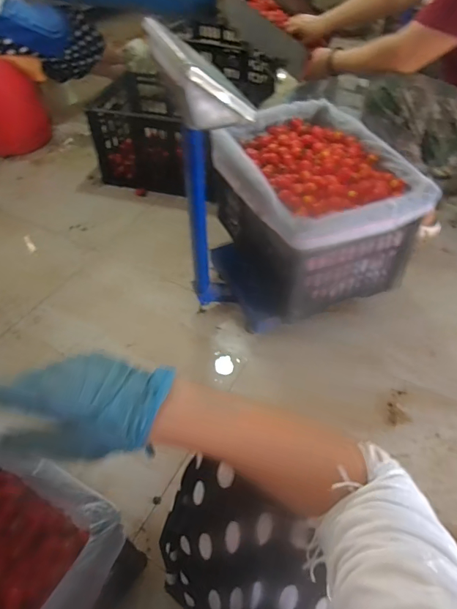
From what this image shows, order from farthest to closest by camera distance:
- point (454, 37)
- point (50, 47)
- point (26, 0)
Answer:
point (50, 47), point (26, 0), point (454, 37)

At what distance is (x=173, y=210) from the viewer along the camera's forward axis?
1.451 meters

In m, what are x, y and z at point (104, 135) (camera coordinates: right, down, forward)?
(-0.439, -0.600, 1.477)

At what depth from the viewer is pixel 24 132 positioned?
1708 millimetres

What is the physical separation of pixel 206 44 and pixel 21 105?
3.244 ft

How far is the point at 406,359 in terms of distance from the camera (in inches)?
39.84

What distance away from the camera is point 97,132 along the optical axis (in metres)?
1.468

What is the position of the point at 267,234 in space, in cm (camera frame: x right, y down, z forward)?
(9.1, -16.3, 97.1)

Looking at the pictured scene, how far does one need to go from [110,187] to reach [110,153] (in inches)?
4.59

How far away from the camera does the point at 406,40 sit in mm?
1024

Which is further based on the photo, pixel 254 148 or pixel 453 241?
pixel 453 241

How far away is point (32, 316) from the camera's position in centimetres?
114.2

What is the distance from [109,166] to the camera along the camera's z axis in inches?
59.16

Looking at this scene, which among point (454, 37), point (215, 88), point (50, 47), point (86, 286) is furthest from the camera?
point (50, 47)

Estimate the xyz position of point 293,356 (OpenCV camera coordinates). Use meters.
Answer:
(0.162, 0.131, 1.045)

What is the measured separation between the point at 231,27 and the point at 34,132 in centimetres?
93.1

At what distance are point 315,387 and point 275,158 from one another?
1.851 feet

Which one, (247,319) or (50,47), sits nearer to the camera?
(247,319)

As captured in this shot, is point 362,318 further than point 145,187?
No

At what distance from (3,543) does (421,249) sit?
1.302m

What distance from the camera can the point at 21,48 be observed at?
5.077ft

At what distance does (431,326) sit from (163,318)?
700 millimetres

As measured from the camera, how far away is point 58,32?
1635 mm
